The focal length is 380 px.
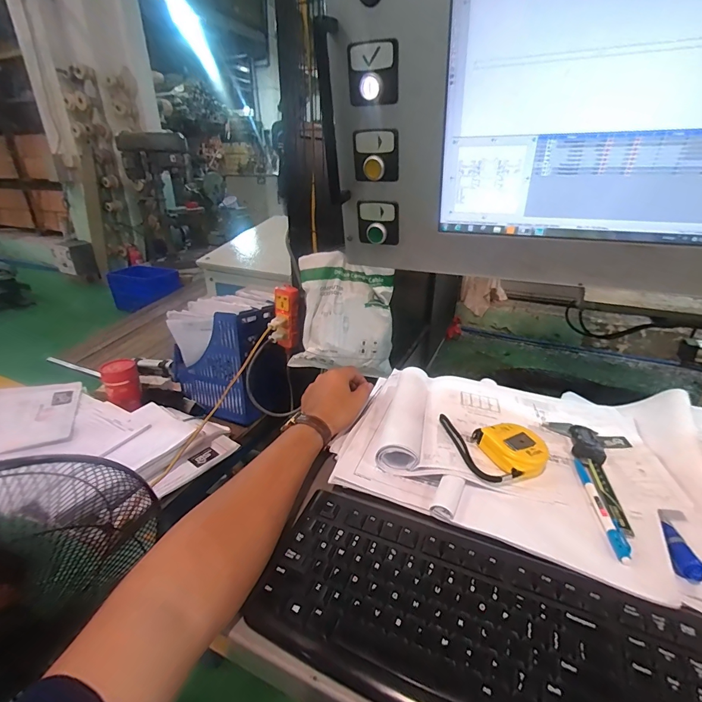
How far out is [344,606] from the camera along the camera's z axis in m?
0.332

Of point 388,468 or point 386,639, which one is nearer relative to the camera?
point 386,639

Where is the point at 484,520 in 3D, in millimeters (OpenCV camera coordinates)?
(140, 178, 397)

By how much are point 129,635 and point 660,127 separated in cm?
64.4

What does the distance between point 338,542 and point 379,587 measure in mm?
60

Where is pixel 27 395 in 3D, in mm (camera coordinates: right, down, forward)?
(-961, 132, 1127)

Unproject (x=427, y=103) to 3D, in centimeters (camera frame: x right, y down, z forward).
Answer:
(8.7, -28.3, 43.4)

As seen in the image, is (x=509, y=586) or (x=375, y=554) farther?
(x=375, y=554)

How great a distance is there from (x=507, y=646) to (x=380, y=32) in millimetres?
593

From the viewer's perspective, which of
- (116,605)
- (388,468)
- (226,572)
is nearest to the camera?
(116,605)

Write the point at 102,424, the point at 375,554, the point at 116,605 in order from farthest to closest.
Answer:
the point at 102,424 > the point at 375,554 > the point at 116,605

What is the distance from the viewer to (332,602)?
33.6cm

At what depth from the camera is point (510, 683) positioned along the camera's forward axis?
278mm

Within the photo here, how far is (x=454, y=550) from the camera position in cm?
37.1

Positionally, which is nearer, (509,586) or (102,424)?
(509,586)

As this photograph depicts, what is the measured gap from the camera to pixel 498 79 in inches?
15.91

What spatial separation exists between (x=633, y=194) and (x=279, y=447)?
48.9cm

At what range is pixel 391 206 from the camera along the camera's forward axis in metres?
0.515

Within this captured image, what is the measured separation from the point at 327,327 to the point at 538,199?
46.1cm

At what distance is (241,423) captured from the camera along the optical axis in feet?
3.533

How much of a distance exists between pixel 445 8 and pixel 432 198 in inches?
7.27

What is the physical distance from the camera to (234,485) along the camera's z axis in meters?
0.413

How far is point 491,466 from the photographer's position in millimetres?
446
